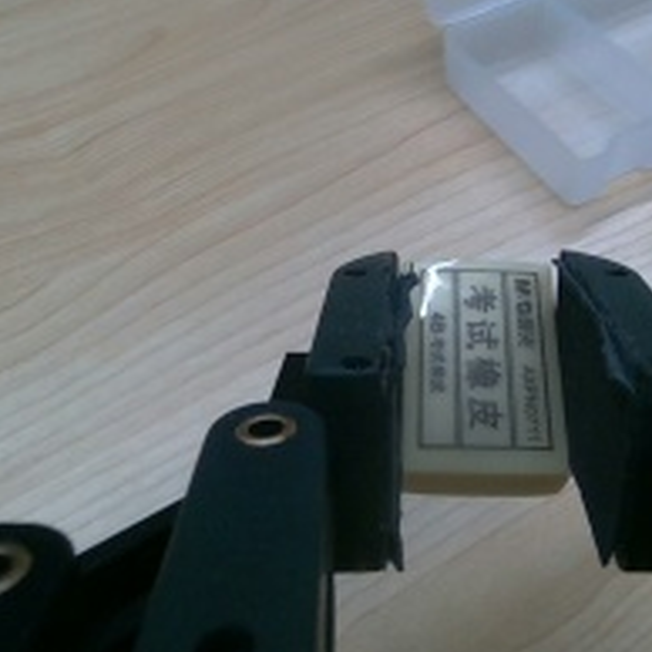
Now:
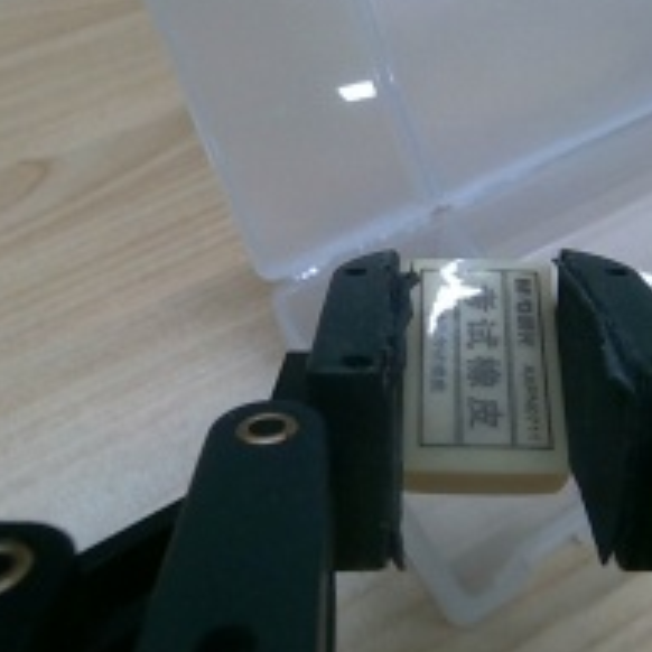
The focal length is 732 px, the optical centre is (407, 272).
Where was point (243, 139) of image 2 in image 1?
out of view
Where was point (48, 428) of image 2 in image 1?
[303, 126]
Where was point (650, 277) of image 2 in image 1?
out of view
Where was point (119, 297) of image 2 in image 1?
[332, 63]
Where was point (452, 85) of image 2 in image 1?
out of view
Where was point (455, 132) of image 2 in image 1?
out of view
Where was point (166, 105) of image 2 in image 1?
out of view
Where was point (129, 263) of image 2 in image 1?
[335, 46]
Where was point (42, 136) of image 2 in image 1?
out of view
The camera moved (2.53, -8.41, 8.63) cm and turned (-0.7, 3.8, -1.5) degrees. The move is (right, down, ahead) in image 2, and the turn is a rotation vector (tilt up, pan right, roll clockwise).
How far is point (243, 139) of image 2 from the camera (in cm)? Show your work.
In image 1: out of view, so can't triangulate
Depth by eye: about 14.2 cm
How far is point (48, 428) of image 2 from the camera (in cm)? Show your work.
In image 1: (303, 126)
Lens distortion: small
Corrected for the turn = (303, 126) rotated by (0.7, -3.8, 1.5) degrees = (257, 112)
Shift in y = 112 - 428 = -316 px
Pixels from centre = 112 - 272 = -160 px
Depth = (focal length * move down - pixels from centre * move ahead) / shift = (732 * (-8.41) - (-160) * 8.63) / (-316) = (-6156.12 - (-1380.8)) / (-316) = -4775.32 / (-316) = 15.1 cm
